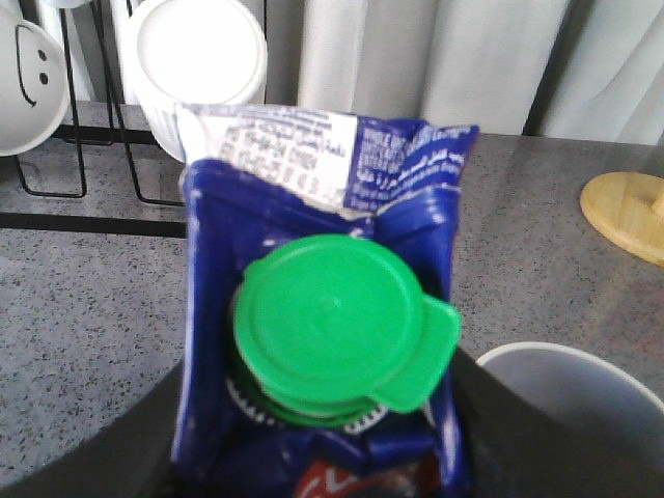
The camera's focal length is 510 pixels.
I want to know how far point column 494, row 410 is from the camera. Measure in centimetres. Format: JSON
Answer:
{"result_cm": 7.8}
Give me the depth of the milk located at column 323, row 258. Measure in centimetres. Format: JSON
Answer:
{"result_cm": 8.1}
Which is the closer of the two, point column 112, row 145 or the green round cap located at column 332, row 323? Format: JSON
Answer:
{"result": "green round cap located at column 332, row 323"}
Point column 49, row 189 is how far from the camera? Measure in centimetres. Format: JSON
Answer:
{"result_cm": 41.1}
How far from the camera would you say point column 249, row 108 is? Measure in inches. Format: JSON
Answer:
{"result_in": 3.6}
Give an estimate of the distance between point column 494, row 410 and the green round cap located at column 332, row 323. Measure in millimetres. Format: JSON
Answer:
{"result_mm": 28}
